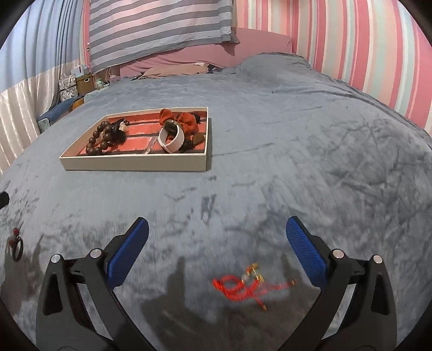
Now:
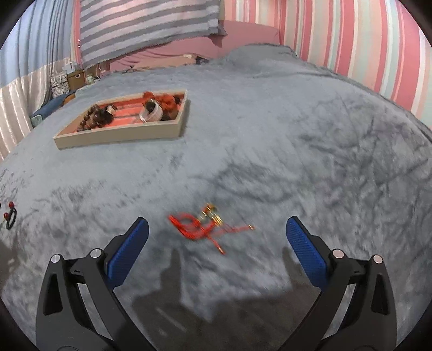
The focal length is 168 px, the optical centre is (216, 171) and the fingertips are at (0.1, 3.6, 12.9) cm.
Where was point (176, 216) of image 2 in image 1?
[218, 278]
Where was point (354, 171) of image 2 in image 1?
[381, 210]
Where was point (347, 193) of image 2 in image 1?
[374, 235]
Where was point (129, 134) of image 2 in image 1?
[148, 163]
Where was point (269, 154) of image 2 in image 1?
[304, 194]
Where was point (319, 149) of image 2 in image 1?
[350, 187]
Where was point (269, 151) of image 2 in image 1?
[304, 191]
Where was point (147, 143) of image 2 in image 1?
[169, 174]
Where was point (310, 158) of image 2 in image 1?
[343, 198]
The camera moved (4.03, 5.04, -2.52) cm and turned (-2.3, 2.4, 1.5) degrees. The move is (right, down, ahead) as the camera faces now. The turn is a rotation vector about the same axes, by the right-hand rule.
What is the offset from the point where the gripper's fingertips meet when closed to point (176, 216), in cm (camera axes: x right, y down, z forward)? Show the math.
Match in image 1: (218, 278)
Lens distortion: too large to triangulate
Estimated depth ≈ 17.1 cm
Right of the camera ≈ -4.3 cm
Down from the camera ≈ 4.8 cm
Offset = (right, down, depth) - fingertips = (-4.3, 4.8, 17.1) - (0.1, 3.6, 12.9) = (-4.4, 1.2, 4.2) cm
Is that point where the fingertips would close? no
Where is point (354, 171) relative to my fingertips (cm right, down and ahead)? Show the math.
Match in image 1: (381, 210)
Lens distortion: too large to triangulate
Estimated depth ≈ 20.3 cm
Right of the camera ≈ 22.6 cm
Down from the camera ≈ 0.0 cm
Offset = (right, down, depth) - fingertips = (22.6, 0.0, 20.3) - (0.1, 3.6, 12.9) = (22.5, -3.6, 7.4) cm
Is that point where the fingertips would close? no
